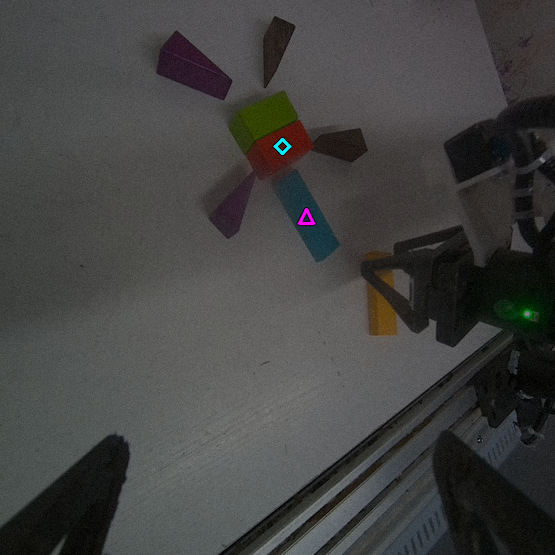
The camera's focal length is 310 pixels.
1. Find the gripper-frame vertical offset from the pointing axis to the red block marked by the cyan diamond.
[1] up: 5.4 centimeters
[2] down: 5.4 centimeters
1
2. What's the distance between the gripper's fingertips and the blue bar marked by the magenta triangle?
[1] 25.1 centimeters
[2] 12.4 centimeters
1
